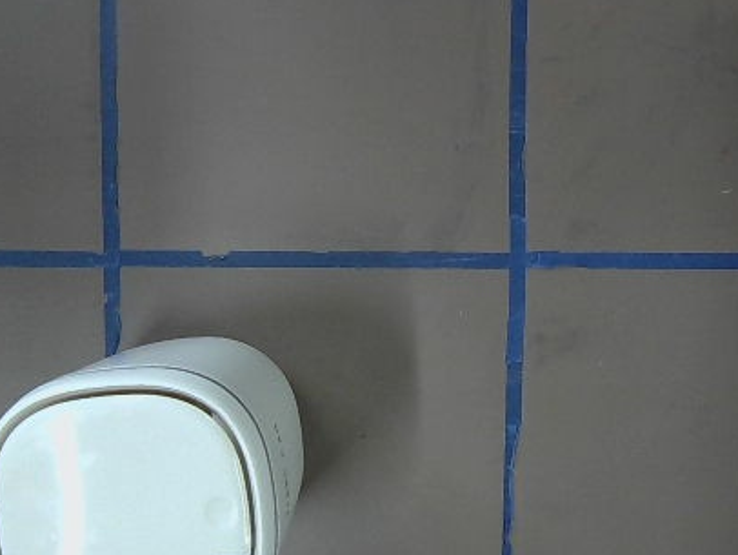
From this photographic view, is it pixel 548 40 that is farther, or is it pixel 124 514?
pixel 548 40

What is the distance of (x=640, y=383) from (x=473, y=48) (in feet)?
0.728

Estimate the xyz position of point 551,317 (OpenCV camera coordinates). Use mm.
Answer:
(109, 24, 498)

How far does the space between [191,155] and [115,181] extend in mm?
48

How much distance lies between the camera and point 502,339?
50.2cm

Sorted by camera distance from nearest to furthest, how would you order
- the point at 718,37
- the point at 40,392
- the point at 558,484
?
the point at 40,392 → the point at 718,37 → the point at 558,484

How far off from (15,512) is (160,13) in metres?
0.280

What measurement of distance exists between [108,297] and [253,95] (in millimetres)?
148

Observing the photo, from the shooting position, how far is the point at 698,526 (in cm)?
50.4

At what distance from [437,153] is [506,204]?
1.99 inches

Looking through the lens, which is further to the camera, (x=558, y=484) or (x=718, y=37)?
(x=558, y=484)

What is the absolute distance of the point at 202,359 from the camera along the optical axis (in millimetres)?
424

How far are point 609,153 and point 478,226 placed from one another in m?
0.088

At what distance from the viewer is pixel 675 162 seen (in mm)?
482

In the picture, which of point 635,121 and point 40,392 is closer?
point 40,392

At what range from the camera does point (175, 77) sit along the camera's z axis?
50.2cm

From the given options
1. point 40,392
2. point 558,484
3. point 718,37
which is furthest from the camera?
point 558,484

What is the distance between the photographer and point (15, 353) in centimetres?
53.0

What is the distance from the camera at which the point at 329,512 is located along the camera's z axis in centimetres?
52.2

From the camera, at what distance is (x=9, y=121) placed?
0.513 m

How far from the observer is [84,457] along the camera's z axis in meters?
0.383

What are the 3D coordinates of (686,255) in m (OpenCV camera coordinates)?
(0.188, -0.013, 0.487)

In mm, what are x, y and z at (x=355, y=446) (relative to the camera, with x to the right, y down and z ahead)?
(-8, 102, 517)
